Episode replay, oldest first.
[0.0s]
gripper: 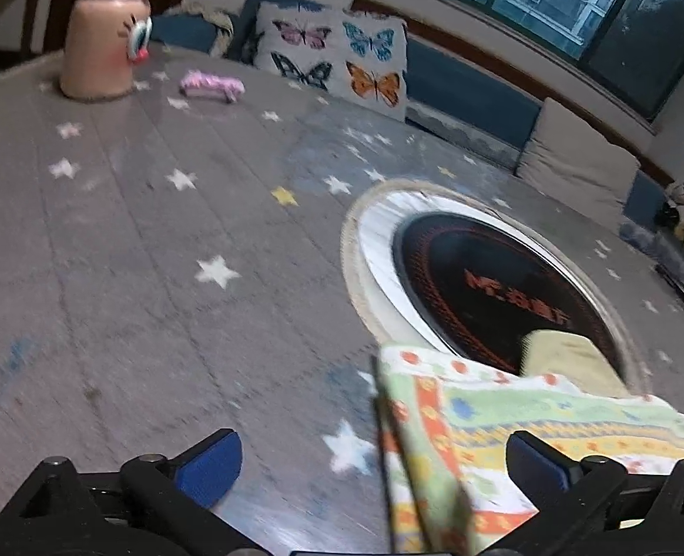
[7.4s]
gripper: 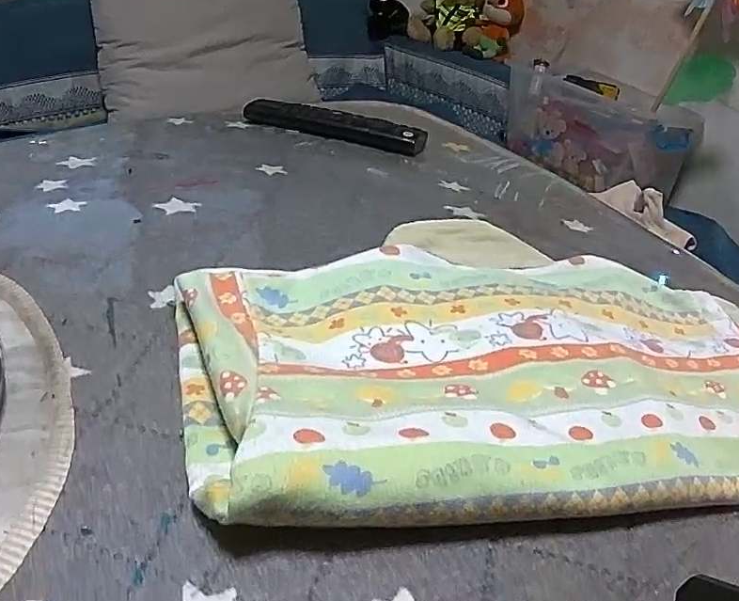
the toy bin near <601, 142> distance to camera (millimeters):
1483
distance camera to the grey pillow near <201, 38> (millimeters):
1731
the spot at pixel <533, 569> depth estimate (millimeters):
213
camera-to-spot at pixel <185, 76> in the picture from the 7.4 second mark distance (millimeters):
1708
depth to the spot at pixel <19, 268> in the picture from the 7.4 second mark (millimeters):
341
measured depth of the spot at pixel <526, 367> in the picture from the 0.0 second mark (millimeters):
255
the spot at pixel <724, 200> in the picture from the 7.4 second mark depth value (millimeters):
1511
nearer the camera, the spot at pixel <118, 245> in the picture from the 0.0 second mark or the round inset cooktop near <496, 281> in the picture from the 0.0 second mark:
spot at pixel <118, 245> in the picture from the 0.0 second mark
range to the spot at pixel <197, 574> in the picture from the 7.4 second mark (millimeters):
193
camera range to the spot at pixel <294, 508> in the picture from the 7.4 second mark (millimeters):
197
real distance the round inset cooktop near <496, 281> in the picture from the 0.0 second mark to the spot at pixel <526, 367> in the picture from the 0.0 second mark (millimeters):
107
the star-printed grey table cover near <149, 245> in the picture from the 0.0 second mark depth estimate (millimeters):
228
